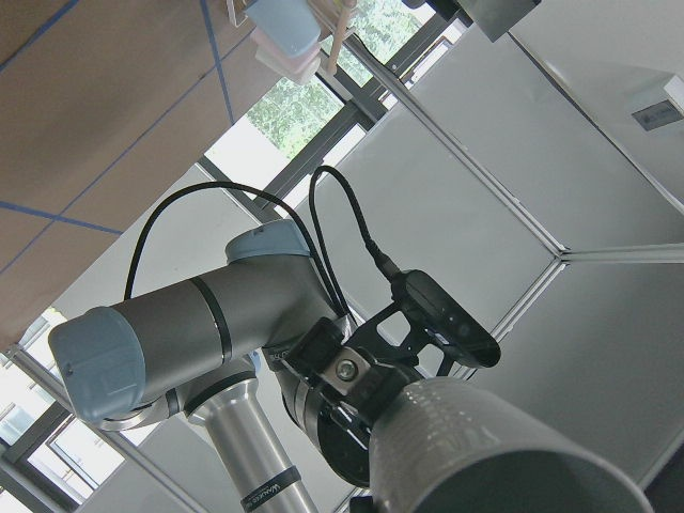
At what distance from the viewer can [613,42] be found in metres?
2.335

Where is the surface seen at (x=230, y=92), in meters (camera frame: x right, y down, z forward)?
(-0.244, -0.362, 1.079)

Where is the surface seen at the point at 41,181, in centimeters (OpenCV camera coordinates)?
(-43.5, -11.3, 71.5)

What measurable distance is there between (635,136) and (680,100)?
1.675 ft

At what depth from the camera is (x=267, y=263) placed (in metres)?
0.426

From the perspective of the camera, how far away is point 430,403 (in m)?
0.169

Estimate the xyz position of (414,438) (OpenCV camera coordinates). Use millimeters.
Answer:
(21, 53, 148)

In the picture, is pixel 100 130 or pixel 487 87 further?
pixel 487 87

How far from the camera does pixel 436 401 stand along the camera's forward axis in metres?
0.169

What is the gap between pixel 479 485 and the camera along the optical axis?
17.2cm

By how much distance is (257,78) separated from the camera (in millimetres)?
1156

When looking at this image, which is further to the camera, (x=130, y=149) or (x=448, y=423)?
(x=130, y=149)

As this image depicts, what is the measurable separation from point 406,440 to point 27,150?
0.664 m

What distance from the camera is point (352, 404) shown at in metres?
0.208

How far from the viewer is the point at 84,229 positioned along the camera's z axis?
1.006 metres

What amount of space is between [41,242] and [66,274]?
0.281m

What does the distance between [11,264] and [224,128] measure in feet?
1.964

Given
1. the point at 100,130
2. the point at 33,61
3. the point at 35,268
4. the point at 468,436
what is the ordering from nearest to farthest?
the point at 468,436 → the point at 33,61 → the point at 100,130 → the point at 35,268

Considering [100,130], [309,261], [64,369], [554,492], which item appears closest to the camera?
[554,492]

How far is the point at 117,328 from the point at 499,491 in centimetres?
28.0

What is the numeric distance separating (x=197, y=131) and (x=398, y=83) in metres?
0.553

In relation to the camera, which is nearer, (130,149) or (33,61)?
(33,61)

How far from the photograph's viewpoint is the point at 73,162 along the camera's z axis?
75.3 cm
